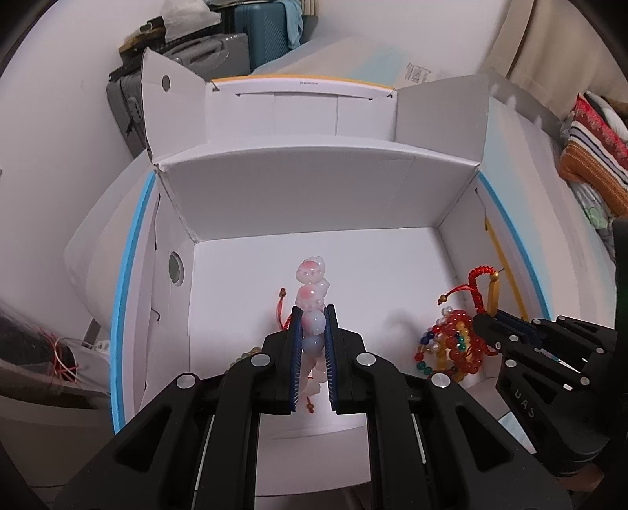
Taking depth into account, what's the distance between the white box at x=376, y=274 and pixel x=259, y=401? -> 8.8 in
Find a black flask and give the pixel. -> Not in view
